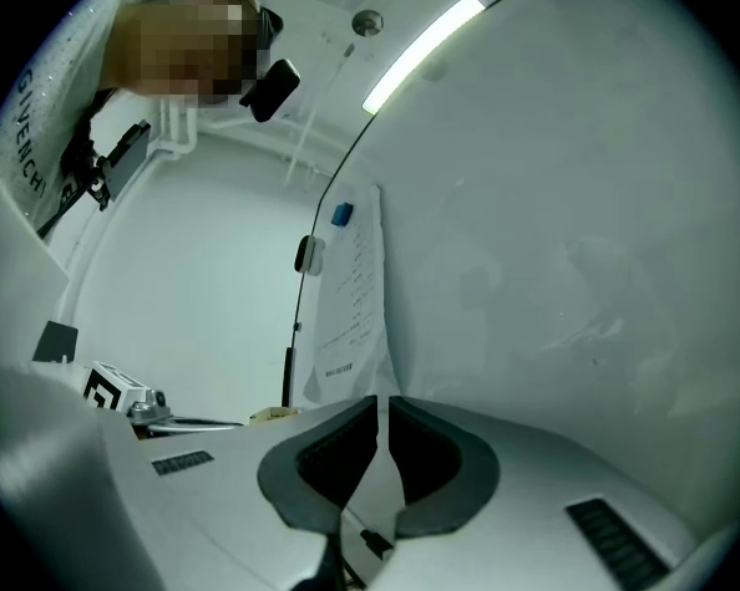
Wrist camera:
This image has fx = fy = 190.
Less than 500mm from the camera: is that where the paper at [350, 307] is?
yes

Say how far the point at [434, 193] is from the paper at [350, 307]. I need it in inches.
roughly 6.0in

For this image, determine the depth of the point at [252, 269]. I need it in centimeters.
161.7cm, roughly.

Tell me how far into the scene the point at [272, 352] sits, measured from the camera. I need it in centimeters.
Roughly 155.4cm from the viewpoint.

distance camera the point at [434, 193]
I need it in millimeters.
Somewhere near 145mm.

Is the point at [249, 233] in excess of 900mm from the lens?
yes

